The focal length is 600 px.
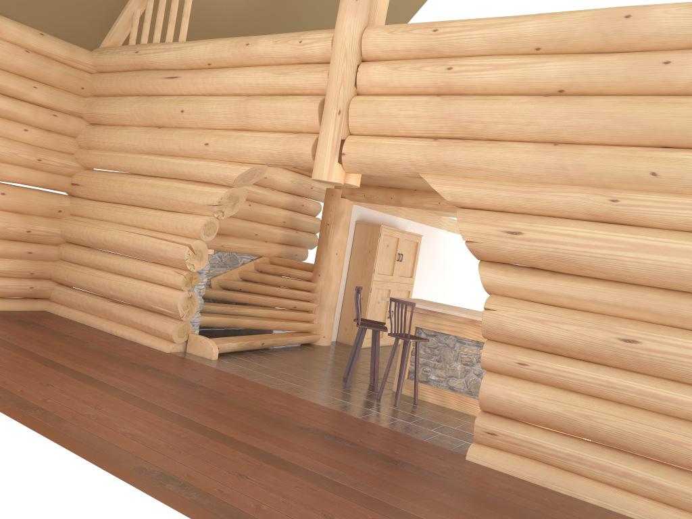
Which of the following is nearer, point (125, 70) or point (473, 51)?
point (473, 51)

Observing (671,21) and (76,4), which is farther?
(76,4)

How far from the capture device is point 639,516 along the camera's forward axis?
16.4ft

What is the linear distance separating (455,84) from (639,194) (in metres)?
2.22

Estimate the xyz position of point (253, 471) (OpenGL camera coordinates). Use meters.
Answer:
(-0.73, -1.66, -4.70)

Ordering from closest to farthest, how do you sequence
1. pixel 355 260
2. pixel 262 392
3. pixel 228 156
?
pixel 262 392
pixel 228 156
pixel 355 260

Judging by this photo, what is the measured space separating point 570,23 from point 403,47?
72.0 inches

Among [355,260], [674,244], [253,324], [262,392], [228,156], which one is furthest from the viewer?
[355,260]

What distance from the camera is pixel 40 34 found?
9232 mm

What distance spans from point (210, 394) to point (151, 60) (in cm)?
542

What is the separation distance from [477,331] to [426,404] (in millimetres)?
1172

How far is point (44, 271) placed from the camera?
993 cm

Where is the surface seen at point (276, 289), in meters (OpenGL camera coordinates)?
(-1.26, -0.55, -10.93)

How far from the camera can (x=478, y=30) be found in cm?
626

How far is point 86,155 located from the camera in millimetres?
9882

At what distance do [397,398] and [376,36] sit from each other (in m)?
4.37

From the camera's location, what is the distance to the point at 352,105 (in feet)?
23.0

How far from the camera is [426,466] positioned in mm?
5461

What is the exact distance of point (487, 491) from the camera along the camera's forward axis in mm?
5094

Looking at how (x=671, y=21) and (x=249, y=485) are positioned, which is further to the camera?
(x=671, y=21)

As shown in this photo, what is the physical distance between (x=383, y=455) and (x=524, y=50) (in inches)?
167

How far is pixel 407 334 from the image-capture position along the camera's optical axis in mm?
7888

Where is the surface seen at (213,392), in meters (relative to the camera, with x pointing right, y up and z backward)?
(-1.50, -1.50, -6.75)
